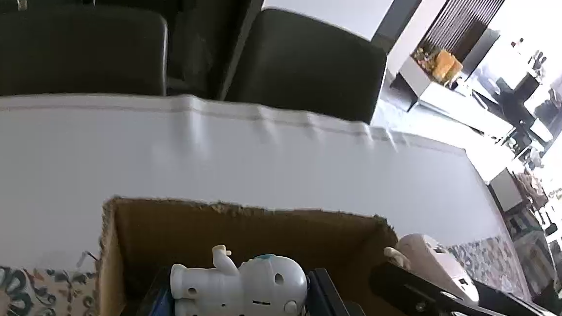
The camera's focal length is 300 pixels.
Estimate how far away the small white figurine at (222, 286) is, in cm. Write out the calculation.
Actual size ≈ 4.7 cm
Edges: (170, 286), (306, 286)
Size in the image = 306 - 170 = 136 px
Distance = focal length * actual size / size in the image = 300 * 4.7 / 136 = 10.4 cm
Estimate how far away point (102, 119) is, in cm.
41.2
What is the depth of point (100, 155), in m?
0.378
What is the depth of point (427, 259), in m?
0.138
